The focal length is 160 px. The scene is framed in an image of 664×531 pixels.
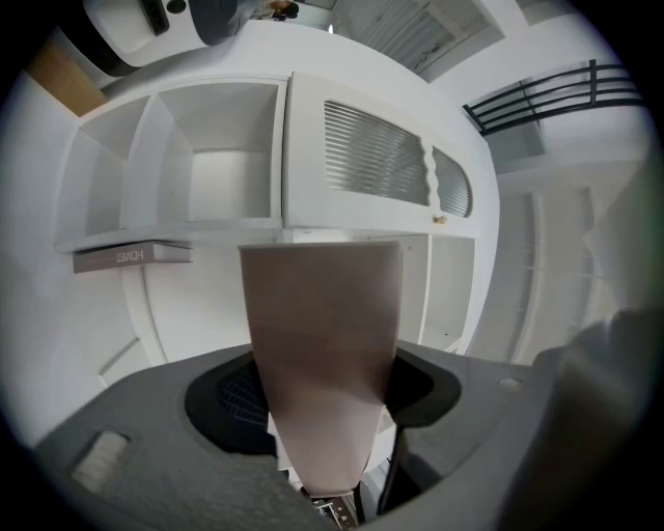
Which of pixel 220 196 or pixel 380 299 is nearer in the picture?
pixel 380 299

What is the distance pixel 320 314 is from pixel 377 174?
0.899ft

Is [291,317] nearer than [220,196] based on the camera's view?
Yes

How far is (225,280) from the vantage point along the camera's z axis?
385 mm

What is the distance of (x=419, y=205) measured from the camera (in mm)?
291

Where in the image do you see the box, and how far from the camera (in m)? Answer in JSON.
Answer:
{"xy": [323, 331], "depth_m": 0.061}

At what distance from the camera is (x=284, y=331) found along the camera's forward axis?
6.1 cm

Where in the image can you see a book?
(133, 254)

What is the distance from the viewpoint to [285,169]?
19.3 cm

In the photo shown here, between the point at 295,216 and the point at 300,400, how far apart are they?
19.4cm

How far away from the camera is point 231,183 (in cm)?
37.3

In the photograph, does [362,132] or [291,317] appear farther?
[362,132]

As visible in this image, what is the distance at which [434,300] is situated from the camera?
615mm

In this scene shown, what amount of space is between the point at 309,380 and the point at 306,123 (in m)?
0.300

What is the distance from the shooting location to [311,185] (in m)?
0.204

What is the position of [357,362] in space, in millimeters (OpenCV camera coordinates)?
(12, 45, 64)

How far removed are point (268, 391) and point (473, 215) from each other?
0.663 meters

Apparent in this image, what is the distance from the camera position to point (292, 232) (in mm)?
217

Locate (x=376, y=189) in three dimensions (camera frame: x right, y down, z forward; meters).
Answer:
(0.078, -0.129, 0.249)
